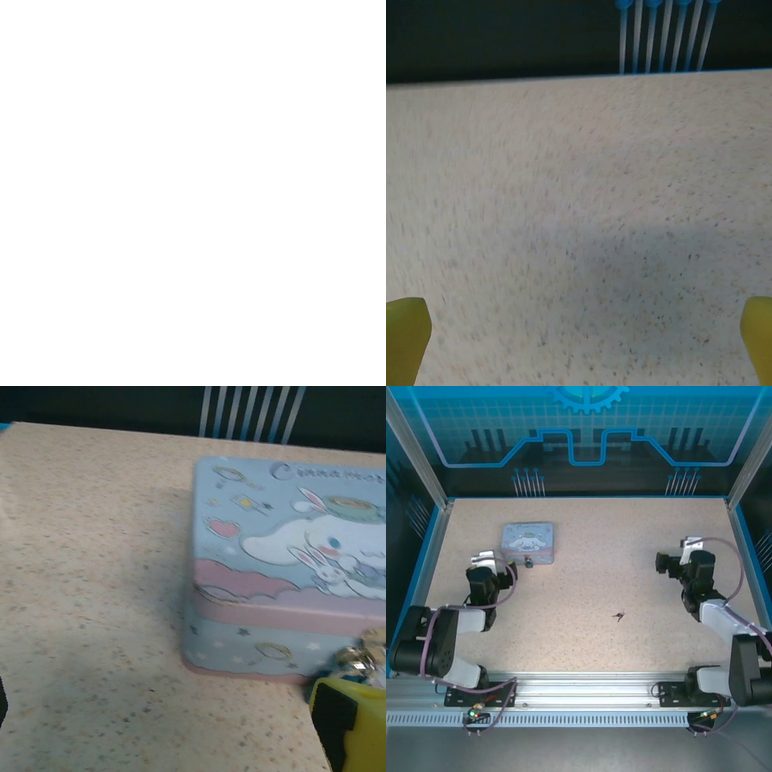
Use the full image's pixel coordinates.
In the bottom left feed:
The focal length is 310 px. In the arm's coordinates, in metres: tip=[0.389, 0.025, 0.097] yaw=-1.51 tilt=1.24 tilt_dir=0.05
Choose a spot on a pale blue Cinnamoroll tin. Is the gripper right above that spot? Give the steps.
Pale blue Cinnamoroll tin: pixel (297, 579)
Going straight down, the gripper lands at: (147, 765)
Error right in the image: about 0.065 m
Error up in the image: about 0.059 m
Image right, in the arm's axes = (cos(yaw), sin(yaw)) = (cos(-1.51), sin(-1.51)) = (0.061, -0.998)
Image up, in the arm's axes = (-sin(yaw), cos(yaw)) = (0.998, 0.061)
Move = error right * image right + error up * image up = 0.065 * (0.061, -0.998) + 0.059 * (0.998, 0.061) = (0.063, -0.061) m
New position = tip + move = (0.389, 0.025) + (0.063, -0.061) = (0.452, -0.036) m
Distance to move = sqrt(0.063^2 + (-0.061)^2) = 0.088 m
Lined up (within 0.02 m)? 0.088 >= 0.02, so no
